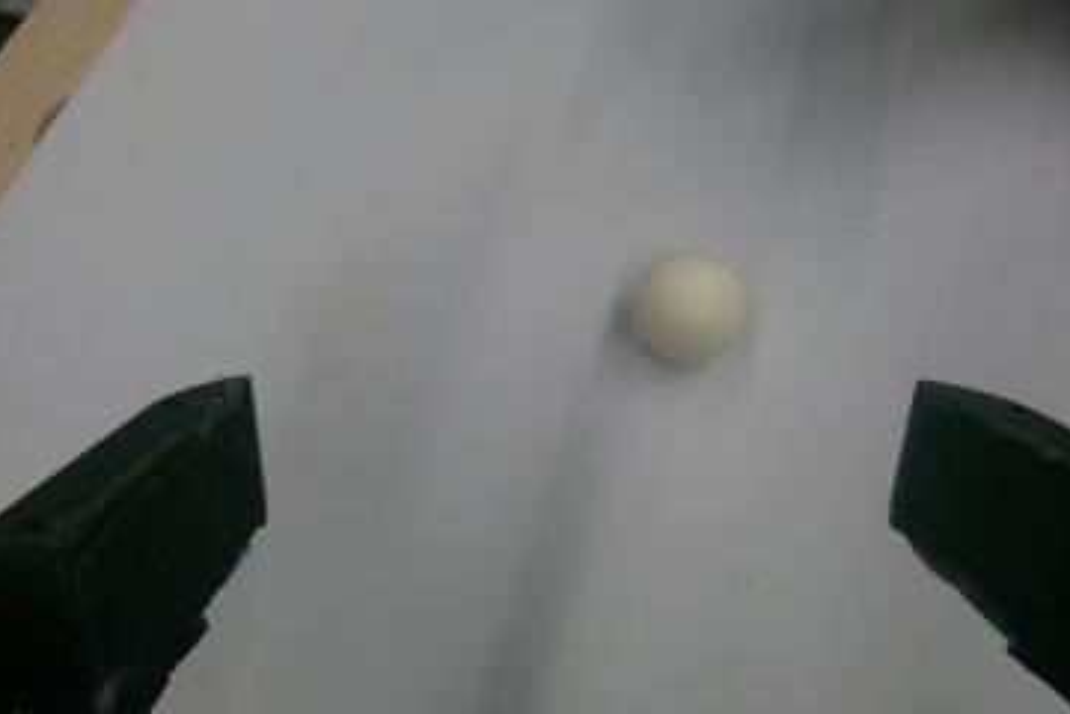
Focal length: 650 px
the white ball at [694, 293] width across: 39 mm
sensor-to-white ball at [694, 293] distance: 221 mm
